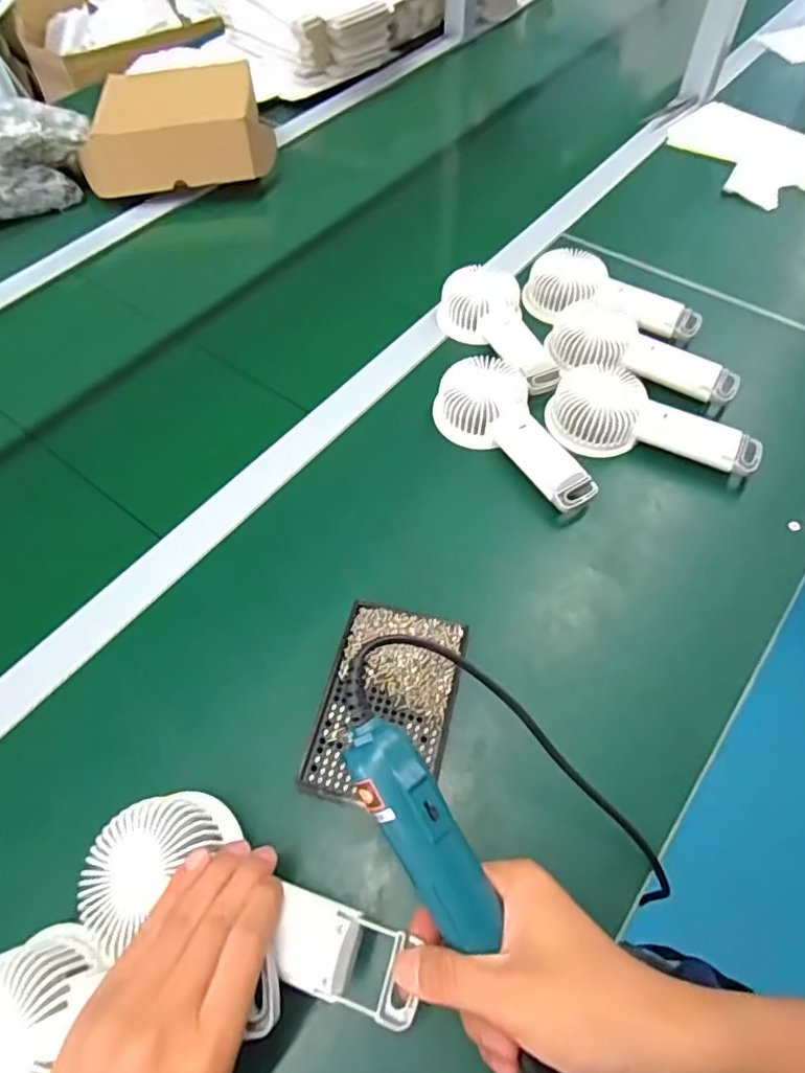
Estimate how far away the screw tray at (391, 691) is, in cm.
42.1
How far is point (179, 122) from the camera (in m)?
0.785
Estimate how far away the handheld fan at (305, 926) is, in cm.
31.9
